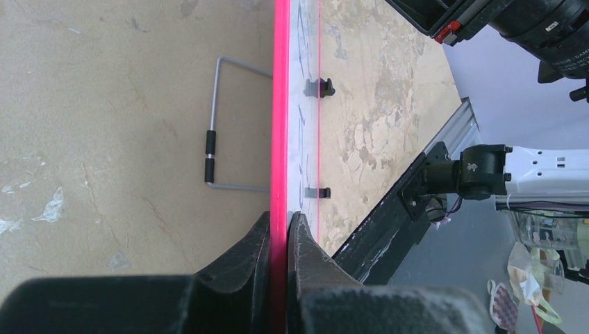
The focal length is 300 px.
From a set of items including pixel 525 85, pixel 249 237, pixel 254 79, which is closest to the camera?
pixel 249 237

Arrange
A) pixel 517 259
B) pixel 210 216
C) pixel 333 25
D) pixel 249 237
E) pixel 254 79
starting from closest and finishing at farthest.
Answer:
pixel 249 237
pixel 210 216
pixel 254 79
pixel 333 25
pixel 517 259

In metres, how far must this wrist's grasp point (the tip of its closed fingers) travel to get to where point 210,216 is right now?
0.20

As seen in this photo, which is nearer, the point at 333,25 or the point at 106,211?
the point at 106,211

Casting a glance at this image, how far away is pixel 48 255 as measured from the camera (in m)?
0.24

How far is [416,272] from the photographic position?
551mm

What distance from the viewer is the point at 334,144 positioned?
1.491 ft

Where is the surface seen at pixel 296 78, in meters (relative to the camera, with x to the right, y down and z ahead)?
(-0.001, -0.040, 0.132)

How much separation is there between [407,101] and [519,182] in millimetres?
242

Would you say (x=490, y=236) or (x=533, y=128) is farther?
(x=490, y=236)

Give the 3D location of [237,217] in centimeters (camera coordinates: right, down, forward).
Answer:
(-7.2, 5.5, 34.5)

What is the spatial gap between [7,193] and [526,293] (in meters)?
1.05

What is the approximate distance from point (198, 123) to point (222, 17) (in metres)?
0.14

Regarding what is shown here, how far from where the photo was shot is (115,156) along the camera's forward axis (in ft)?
0.91

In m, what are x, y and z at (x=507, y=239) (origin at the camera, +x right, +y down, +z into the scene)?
(0.586, 0.195, 0.831)

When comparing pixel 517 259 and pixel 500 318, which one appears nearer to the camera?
pixel 500 318

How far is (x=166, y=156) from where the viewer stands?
0.30 meters

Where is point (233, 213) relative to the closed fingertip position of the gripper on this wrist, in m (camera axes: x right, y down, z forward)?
(-0.067, 0.026, 0.195)

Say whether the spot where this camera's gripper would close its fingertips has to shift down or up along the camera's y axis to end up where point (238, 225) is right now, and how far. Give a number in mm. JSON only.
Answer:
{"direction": "down", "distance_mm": 40}

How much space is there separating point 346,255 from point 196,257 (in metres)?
0.23

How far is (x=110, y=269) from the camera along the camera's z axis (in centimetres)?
26.6

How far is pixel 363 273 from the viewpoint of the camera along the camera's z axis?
46.3 centimetres

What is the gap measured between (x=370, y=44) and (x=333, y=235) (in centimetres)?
34.0

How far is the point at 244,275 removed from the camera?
0.259ft

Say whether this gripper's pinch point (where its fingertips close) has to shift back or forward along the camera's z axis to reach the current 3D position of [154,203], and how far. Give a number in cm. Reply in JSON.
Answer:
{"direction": "forward", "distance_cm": 14.5}

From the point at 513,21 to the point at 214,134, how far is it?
284 millimetres

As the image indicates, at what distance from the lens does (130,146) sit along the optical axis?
0.28 metres
